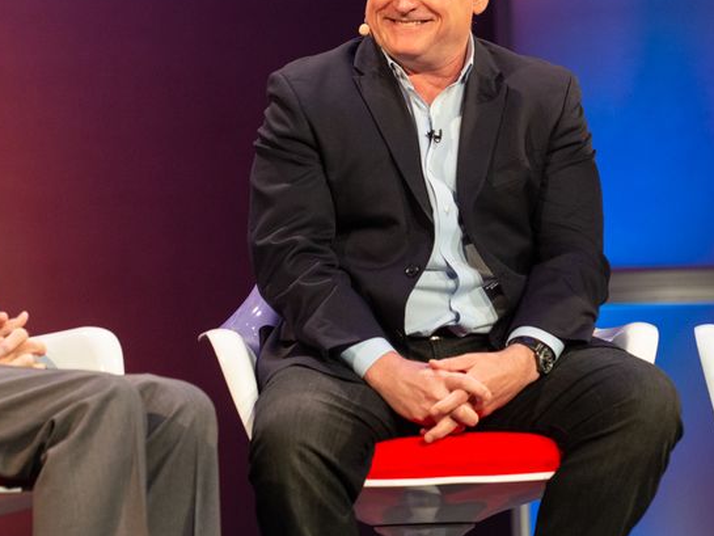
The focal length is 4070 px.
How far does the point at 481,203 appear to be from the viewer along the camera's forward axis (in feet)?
24.4

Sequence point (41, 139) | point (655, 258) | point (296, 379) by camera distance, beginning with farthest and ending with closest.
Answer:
point (41, 139), point (655, 258), point (296, 379)

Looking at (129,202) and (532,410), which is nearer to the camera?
(532,410)

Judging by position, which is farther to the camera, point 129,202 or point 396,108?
point 129,202

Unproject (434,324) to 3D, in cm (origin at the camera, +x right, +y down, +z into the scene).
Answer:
(14, 10, 732)

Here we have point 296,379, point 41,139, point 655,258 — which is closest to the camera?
point 296,379

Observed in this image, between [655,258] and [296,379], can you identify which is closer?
[296,379]

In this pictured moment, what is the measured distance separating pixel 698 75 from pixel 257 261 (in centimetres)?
280

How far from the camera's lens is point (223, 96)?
1320cm

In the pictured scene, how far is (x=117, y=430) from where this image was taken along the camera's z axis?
248 inches

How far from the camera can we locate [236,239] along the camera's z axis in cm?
1322

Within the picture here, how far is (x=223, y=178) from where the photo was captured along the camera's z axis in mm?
13210

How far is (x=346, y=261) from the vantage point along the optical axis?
24.3 feet

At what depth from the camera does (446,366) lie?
696cm

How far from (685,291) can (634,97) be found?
1.62 feet

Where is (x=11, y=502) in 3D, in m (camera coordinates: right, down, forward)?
(-0.58, 0.39, 6.81)

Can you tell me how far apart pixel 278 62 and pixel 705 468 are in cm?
361

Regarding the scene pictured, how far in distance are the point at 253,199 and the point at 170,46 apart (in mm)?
5660

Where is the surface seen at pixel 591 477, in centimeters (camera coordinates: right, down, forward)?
(39, 35, 675)

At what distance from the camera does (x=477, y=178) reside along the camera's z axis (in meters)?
7.42

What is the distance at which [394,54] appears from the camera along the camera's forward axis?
752cm

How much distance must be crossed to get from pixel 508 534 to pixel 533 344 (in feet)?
20.4

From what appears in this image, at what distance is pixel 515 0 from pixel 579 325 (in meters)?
2.76
